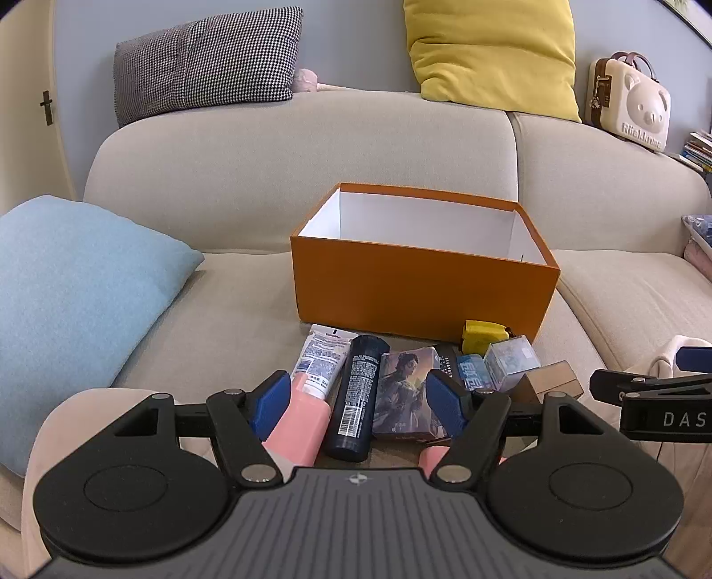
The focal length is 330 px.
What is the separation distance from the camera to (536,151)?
1.795ft

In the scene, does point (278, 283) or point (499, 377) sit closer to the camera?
point (499, 377)

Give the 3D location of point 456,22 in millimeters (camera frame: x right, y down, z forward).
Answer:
(205, -571, 499)

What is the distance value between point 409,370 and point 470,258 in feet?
0.42

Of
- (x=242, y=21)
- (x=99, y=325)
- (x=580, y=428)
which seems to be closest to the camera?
(x=580, y=428)

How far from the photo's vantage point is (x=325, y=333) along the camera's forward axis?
39.6 centimetres

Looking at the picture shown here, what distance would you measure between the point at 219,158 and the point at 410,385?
1.666 feet

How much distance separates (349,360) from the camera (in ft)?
1.16

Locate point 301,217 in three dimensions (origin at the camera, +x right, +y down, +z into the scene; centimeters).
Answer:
(-10.3, -14.7, 60.0)

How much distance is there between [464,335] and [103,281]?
1.525 feet

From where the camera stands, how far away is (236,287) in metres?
0.47

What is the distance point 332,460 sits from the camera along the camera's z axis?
0.923 feet

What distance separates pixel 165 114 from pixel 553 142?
768mm

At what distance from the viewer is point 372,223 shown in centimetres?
50.3

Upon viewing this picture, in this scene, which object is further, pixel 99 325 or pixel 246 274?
pixel 246 274

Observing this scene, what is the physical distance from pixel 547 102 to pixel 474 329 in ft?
1.82

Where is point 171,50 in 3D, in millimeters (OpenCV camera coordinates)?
(-343, -458, 422)

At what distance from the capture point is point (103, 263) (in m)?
0.36

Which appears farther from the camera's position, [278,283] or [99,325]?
[278,283]

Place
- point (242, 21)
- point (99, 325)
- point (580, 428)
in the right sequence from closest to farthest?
point (580, 428)
point (99, 325)
point (242, 21)

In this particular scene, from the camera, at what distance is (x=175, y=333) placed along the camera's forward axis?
39.2 centimetres

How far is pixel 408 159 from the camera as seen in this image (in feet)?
1.84

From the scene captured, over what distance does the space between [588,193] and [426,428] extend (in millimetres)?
619
